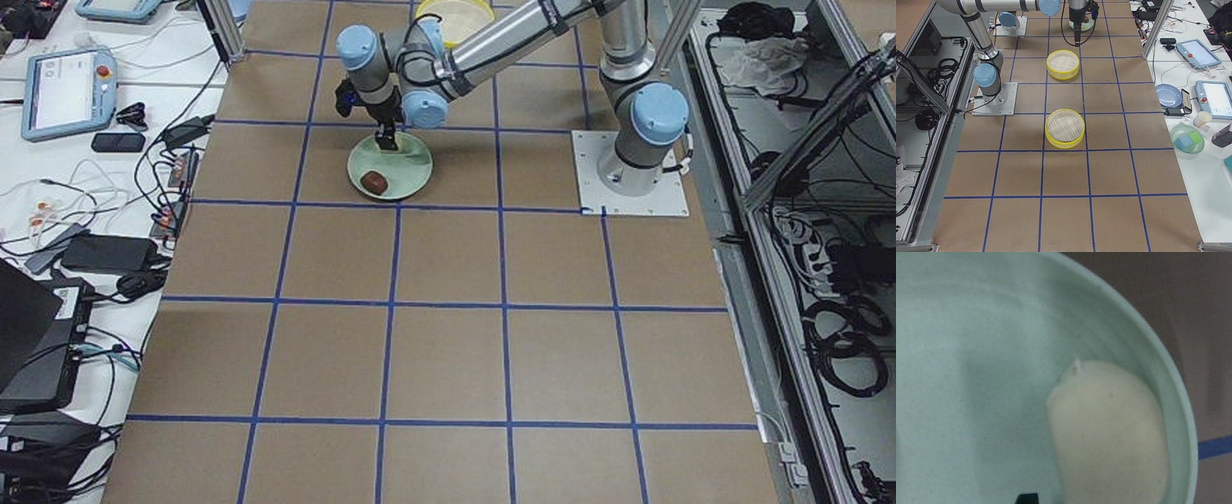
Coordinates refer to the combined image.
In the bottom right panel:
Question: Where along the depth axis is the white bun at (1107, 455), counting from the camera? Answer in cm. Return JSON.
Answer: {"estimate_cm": 15}

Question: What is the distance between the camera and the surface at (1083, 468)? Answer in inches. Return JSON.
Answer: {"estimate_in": 6}

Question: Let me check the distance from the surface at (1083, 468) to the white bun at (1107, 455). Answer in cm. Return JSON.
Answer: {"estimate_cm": 1}

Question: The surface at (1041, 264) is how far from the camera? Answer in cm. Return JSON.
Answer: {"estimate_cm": 14}

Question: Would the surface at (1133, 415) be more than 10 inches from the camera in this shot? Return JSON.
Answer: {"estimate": false}

